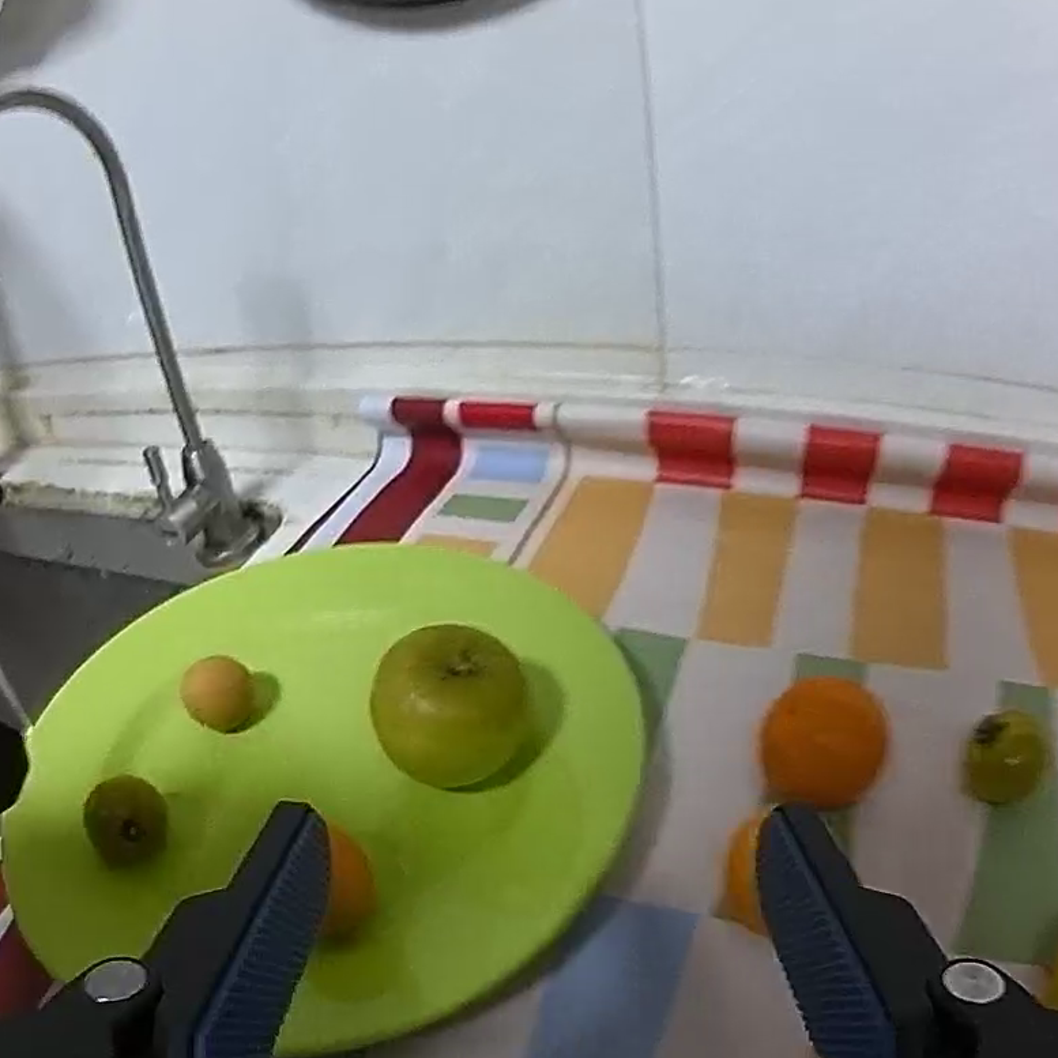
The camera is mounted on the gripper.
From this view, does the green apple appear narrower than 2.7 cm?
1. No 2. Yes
1
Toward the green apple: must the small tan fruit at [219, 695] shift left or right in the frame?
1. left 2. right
2
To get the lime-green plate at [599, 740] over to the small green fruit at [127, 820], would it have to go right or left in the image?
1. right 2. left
2
